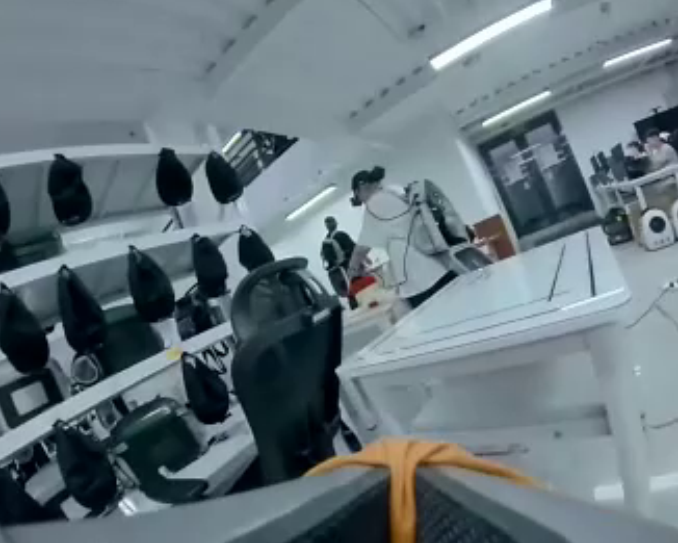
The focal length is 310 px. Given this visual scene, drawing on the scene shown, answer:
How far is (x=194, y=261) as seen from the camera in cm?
125.8

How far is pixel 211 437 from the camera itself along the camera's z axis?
1.15m

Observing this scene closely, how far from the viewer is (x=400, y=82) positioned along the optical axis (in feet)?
11.41

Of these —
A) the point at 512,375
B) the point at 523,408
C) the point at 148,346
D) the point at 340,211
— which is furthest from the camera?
the point at 340,211

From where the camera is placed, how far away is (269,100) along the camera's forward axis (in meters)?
3.01

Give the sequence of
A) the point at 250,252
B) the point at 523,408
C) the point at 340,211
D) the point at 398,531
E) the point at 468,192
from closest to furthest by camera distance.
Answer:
the point at 398,531, the point at 523,408, the point at 250,252, the point at 468,192, the point at 340,211

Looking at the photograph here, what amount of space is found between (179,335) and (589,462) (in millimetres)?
2024

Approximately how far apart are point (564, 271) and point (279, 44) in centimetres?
271.9

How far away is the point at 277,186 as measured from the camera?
509.8 cm

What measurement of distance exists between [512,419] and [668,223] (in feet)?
11.49

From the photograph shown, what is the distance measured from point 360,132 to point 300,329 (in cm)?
393.4

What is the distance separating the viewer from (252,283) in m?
0.73

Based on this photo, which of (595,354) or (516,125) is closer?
(595,354)

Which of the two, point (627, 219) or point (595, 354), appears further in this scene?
point (627, 219)

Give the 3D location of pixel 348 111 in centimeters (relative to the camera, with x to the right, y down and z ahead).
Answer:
(6.4, -200.3, 379.6)

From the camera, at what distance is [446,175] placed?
14.791 feet

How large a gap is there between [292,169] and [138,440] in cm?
451.6

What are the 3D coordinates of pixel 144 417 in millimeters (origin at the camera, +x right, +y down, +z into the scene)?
(-727, 500, 1020)

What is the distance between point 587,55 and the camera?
3291mm

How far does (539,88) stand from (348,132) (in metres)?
3.03

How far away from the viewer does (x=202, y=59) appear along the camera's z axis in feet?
7.15

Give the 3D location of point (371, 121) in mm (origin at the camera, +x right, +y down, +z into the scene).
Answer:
(358, -1918, 3869)

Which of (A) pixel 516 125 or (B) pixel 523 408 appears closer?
(B) pixel 523 408
